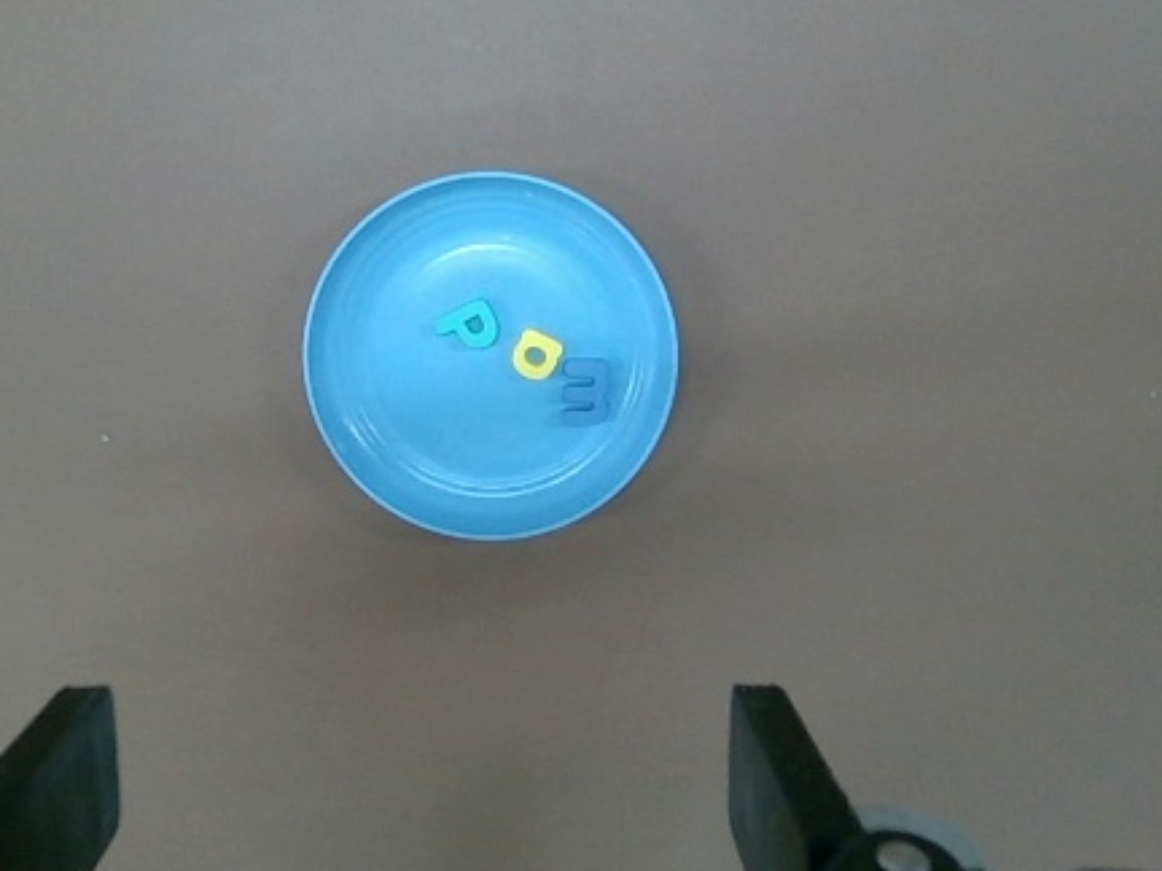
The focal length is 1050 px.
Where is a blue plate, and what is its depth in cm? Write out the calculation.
Pixel: (426, 444)
Edges: (302, 356), (679, 356)
Size in pixels = 679 - 302 = 377 px
Actual size ≈ 19.8 cm
Distance = focal length * actual size / size in pixels = 1050 * 19.8 / 377 = 55.1 cm
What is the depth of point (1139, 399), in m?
0.570
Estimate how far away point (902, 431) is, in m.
0.575
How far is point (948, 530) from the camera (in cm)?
58.2
